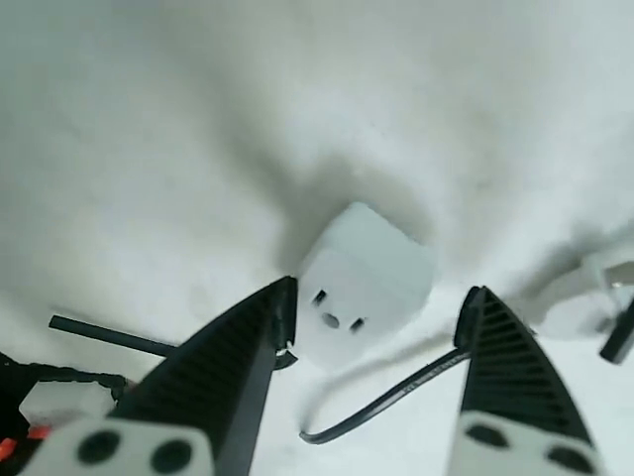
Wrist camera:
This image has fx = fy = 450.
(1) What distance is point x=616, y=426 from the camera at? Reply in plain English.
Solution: The photo places point x=616, y=426 at a depth of 16.3cm.
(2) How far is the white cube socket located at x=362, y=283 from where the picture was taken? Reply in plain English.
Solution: Looking through the camera, the white cube socket located at x=362, y=283 is about 11.4cm away.
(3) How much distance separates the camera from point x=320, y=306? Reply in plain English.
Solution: The distance from the camera to point x=320, y=306 is 12.6cm.
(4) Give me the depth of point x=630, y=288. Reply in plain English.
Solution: The distance from the camera to point x=630, y=288 is 10.8cm.
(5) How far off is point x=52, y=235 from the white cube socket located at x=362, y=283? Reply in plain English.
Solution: Measured point to point, the white cube socket located at x=362, y=283 and point x=52, y=235 are 11.9cm apart.
